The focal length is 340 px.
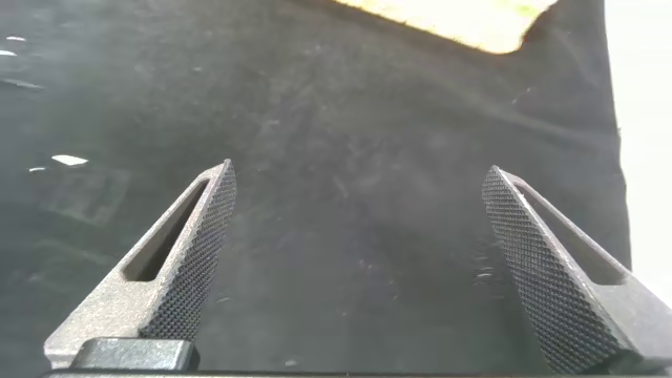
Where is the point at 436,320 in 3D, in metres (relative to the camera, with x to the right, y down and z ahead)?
(0.079, 0.098, 0.261)

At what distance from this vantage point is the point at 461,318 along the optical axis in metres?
0.263

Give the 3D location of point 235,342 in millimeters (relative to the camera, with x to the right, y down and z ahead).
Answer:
(-69, 106, 239)

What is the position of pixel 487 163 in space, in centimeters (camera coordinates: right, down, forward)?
(14.6, -2.8, 32.2)

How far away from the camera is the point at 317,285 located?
0.856ft

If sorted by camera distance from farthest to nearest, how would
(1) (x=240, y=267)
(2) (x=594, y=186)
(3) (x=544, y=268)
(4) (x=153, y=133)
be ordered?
(2) (x=594, y=186) > (4) (x=153, y=133) > (1) (x=240, y=267) > (3) (x=544, y=268)

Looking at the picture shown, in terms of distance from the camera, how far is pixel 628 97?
0.376 m

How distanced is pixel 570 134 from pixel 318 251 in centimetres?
28.6

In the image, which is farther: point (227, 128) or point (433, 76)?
point (433, 76)

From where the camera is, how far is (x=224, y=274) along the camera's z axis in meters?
0.256

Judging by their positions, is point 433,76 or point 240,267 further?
point 433,76

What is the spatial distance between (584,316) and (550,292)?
0.040 feet

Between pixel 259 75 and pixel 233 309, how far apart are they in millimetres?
215

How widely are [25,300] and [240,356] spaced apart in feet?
0.500

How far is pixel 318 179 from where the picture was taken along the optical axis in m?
0.295

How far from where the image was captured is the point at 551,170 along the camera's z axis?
12.88 inches

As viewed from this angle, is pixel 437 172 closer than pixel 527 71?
Yes

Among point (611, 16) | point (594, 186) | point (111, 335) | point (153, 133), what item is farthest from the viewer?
point (611, 16)

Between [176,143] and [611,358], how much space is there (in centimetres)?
30.3

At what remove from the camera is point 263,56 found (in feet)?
1.110

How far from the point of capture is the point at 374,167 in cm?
30.6

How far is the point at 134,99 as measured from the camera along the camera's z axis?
303 millimetres

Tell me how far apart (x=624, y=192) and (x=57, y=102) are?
0.527 meters
